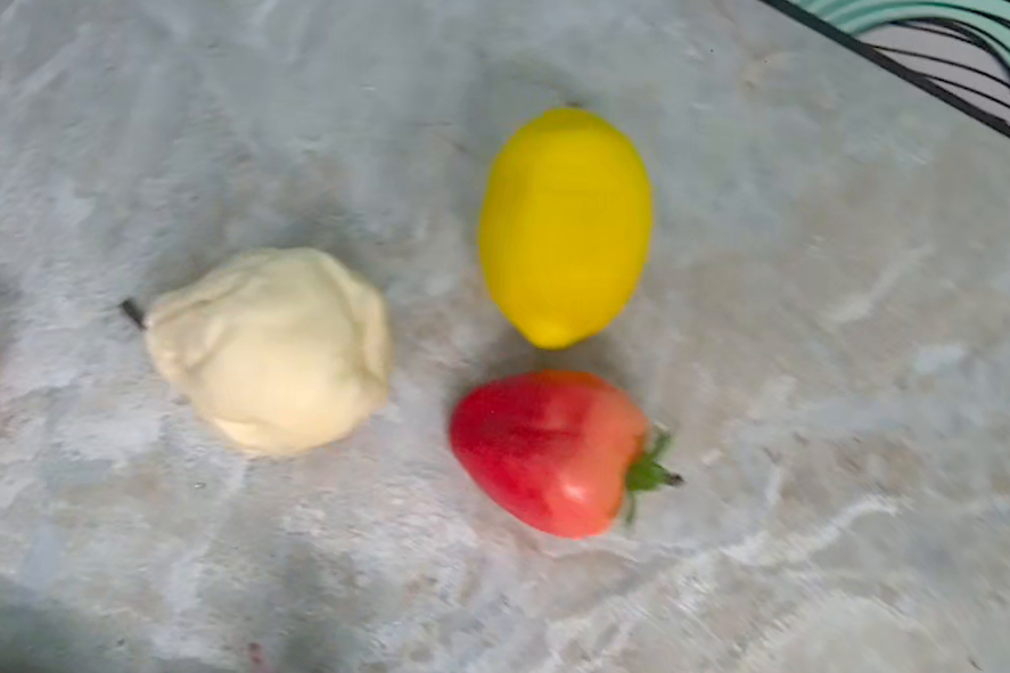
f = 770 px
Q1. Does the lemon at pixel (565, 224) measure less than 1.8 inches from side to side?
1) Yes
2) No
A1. 2

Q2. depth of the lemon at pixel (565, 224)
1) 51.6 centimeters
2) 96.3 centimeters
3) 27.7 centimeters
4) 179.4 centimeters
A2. 3

